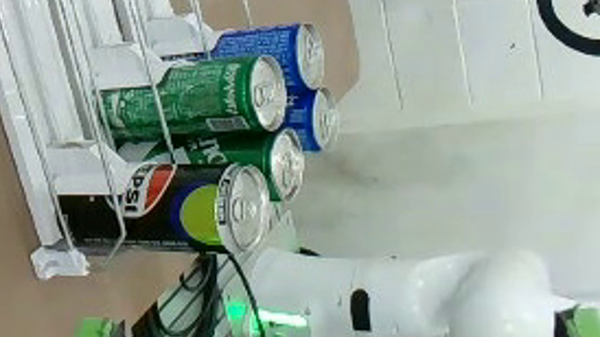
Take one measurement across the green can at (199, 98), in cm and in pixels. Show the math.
Physical size: about 13.1 cm
Endpoints: (104, 107), (285, 91)
Apparent size = sqrt((285 - 104)^2 + (107 - 91)^2) = 182 px
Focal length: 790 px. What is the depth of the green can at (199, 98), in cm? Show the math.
Distance = focal length * physical size / apparent size = 790 * 13.1 / 182 = 56.9 cm
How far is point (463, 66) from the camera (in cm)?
194.8
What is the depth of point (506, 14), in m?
1.857
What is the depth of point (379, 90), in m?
2.087
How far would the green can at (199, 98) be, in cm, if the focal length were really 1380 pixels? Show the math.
Distance = focal length * physical size / apparent size = 1380 * 13.1 / 182 = 99.3 cm
